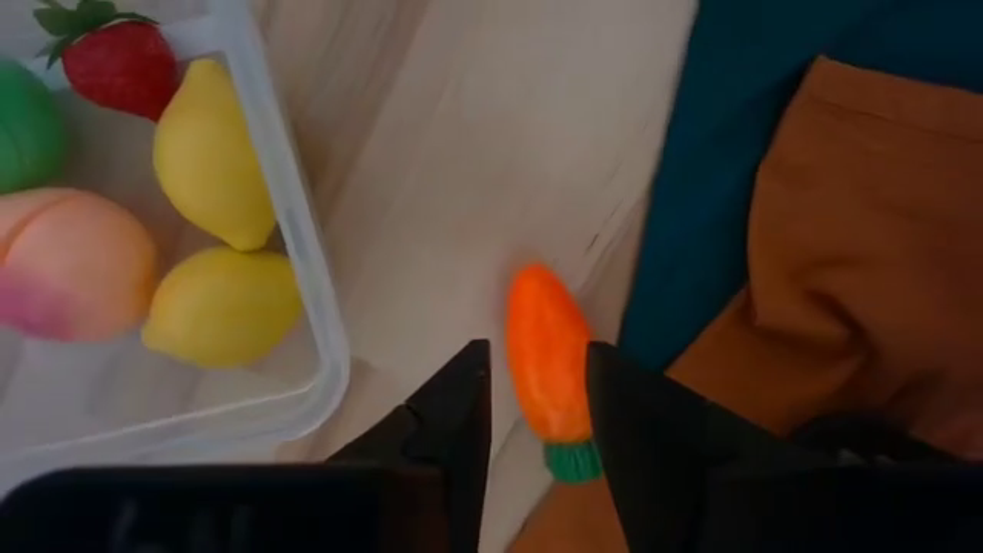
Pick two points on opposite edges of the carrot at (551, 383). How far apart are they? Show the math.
Real span ≈ 9.2 cm
Edge pixels: (541, 264), (560, 483)
Span in the image = √((560 − 541)² + (483 − 264)²) = 220 px
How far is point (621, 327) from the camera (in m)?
0.223
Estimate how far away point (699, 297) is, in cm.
22.0
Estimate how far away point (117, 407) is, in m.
0.216
